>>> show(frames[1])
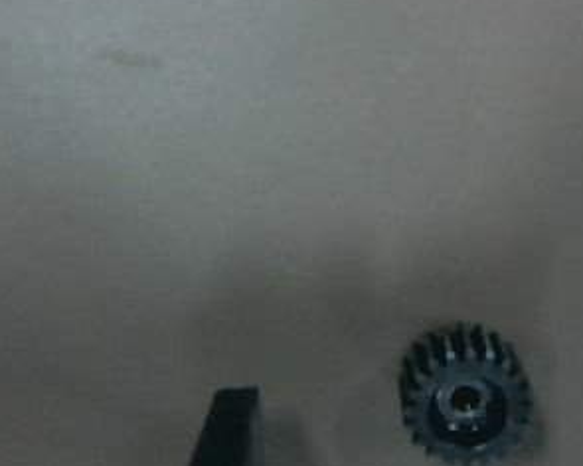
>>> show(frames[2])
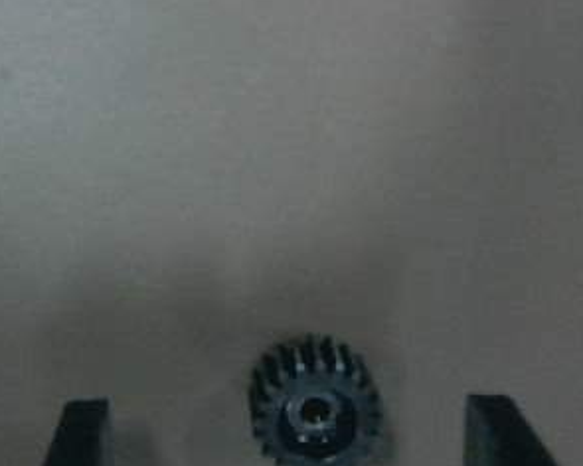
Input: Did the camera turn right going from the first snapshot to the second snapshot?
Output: yes
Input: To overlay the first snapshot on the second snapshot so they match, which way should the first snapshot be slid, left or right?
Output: left
